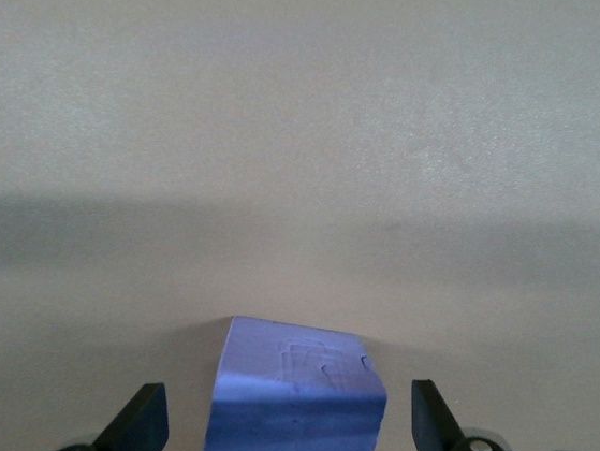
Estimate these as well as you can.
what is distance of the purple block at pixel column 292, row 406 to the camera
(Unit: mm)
Roughly 145 millimetres
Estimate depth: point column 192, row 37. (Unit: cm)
Roughly 19 centimetres
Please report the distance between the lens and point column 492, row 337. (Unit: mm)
Roughly 206 millimetres
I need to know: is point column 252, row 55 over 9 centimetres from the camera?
Yes
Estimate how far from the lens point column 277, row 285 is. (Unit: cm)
Roughly 20 centimetres
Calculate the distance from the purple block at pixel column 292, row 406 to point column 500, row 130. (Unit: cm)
Roughly 16 centimetres
